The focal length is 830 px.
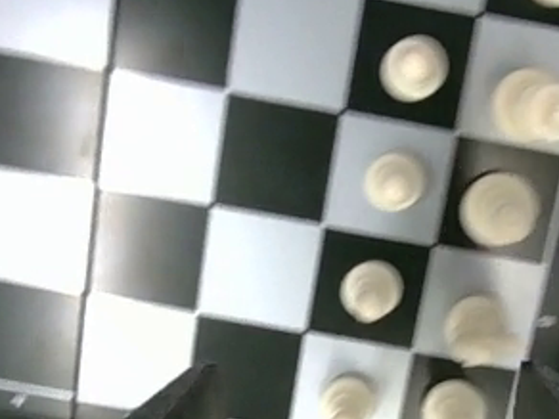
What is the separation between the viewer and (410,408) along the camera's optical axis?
0.775ft

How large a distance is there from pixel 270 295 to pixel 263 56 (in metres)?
0.066

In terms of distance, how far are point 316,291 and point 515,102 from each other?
7.6 cm

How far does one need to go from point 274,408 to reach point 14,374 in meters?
0.077

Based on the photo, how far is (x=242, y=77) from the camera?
229mm

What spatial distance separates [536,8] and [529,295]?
7.8cm

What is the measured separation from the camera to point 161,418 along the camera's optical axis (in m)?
0.115

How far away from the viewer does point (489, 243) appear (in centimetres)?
22.5

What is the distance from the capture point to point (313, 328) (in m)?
0.236

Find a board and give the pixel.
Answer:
(157, 132)

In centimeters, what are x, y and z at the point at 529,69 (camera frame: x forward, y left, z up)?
(21.5, -6.6, 3.7)

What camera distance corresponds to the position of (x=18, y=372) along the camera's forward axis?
249 millimetres

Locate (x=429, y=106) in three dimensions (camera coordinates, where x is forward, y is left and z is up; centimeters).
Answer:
(22.4, -4.1, 2.8)

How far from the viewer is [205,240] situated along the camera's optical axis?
9.30 inches

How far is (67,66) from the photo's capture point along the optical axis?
0.768 feet
